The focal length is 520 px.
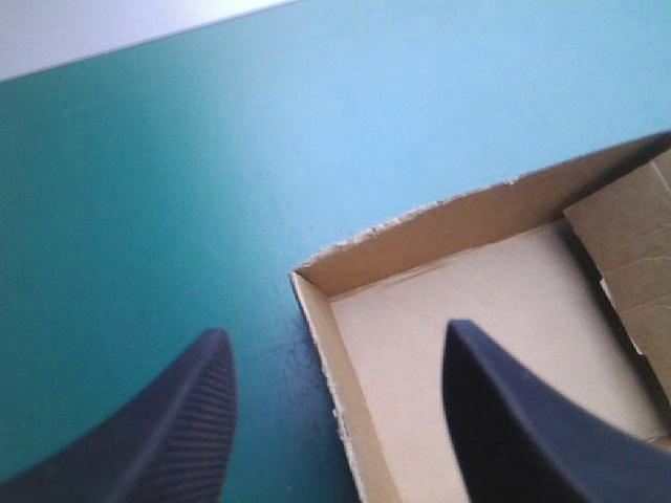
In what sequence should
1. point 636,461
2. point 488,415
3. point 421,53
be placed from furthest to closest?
point 421,53
point 488,415
point 636,461

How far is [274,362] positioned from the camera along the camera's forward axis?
0.41 m

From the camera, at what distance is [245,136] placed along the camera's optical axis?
47.6 centimetres

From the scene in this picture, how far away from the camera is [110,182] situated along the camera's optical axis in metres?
0.46

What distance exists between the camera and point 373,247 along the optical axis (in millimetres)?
359

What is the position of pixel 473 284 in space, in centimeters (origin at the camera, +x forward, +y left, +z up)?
(42.2, -11.5, -4.8)

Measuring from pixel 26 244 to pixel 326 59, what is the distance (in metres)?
0.32

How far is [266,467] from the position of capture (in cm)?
38.3

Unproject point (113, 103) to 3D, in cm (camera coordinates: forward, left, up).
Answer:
(49.2, 20.5, 11.6)

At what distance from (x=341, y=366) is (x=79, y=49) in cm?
41.4

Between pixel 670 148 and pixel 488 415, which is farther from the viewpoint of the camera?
pixel 670 148

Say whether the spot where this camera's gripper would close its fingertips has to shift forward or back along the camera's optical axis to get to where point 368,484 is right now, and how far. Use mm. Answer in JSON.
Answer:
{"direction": "forward", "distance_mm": 179}

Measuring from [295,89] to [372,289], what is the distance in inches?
8.09

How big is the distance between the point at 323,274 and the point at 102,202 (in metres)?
0.22

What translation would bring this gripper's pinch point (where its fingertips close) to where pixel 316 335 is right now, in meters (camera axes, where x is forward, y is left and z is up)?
(0.189, 0.011, -0.034)

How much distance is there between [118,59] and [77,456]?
511mm

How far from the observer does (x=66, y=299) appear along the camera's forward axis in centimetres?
42.8

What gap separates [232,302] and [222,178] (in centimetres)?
11.3

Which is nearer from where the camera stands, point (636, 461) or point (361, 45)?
point (636, 461)

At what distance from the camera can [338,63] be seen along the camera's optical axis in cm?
50.0

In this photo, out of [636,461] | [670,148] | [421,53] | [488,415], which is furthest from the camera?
[421,53]

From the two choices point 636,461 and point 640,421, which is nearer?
point 636,461

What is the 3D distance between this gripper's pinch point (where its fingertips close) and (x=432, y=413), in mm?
301

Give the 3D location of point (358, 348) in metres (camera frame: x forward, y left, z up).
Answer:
(0.407, -0.021, -0.097)

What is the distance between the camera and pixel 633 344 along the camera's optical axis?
0.38 meters

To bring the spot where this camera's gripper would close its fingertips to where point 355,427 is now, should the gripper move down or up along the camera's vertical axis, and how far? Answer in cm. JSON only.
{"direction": "down", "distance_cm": 9.4}

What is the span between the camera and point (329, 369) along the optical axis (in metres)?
0.31
